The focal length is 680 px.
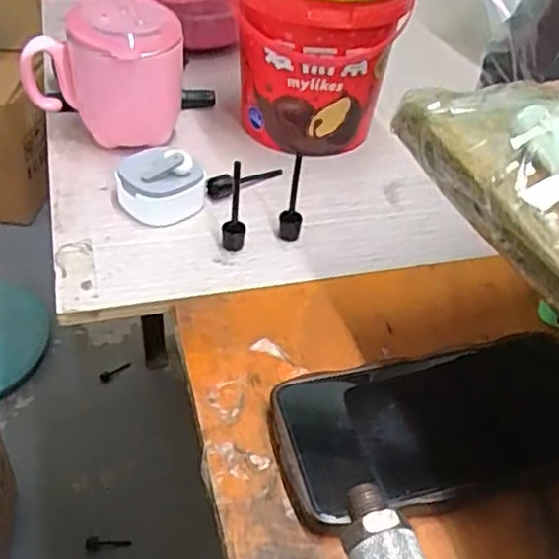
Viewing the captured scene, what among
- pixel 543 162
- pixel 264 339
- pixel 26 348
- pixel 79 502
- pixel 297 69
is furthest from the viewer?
pixel 26 348

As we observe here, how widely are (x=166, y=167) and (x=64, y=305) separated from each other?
0.112 metres

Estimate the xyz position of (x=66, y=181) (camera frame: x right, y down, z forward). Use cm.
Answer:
(-15.0, -6.9, 48.4)

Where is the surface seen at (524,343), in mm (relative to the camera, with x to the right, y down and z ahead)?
(135, 35, 374)

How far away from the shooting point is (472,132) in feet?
0.958

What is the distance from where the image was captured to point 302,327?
0.391 metres

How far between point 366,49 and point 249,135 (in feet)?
0.384

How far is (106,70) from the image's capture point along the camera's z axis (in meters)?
0.474

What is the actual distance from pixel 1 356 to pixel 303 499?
3.279ft

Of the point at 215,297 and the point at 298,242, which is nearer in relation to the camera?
the point at 215,297

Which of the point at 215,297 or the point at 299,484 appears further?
the point at 215,297

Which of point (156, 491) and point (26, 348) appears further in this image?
point (26, 348)

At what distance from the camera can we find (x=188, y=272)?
423 millimetres

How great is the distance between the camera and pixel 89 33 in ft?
1.497

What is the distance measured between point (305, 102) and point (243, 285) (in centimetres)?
15.8

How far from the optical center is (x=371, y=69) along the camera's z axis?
0.493 meters

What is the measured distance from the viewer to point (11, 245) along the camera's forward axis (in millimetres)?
1536

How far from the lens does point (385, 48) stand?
1.590 feet

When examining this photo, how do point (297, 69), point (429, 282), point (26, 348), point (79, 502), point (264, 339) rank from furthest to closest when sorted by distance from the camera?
1. point (26, 348)
2. point (79, 502)
3. point (297, 69)
4. point (429, 282)
5. point (264, 339)

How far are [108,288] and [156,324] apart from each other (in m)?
0.841

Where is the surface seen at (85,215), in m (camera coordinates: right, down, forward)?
(-0.130, -0.043, 0.459)

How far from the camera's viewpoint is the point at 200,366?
365mm

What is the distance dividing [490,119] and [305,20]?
20.0 cm
